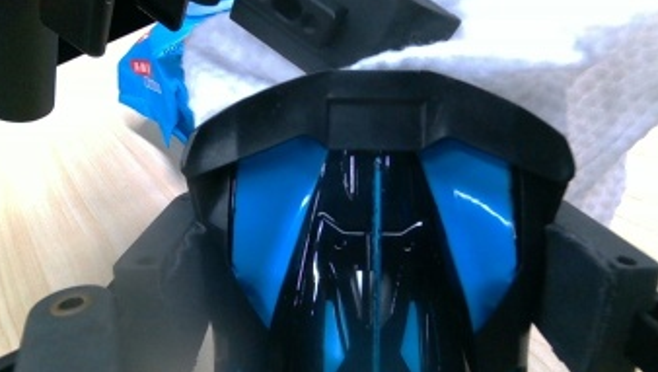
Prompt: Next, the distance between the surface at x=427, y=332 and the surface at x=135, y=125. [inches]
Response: Somewhere around 13.1 inches.

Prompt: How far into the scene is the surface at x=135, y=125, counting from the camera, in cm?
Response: The depth is 34.7 centimetres.

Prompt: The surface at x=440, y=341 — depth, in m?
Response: 0.075 metres or so.

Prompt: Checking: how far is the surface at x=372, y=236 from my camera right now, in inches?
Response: Roughly 2.9 inches.

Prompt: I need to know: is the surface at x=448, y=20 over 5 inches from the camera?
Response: No

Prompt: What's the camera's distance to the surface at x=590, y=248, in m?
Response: 0.068 metres or so.

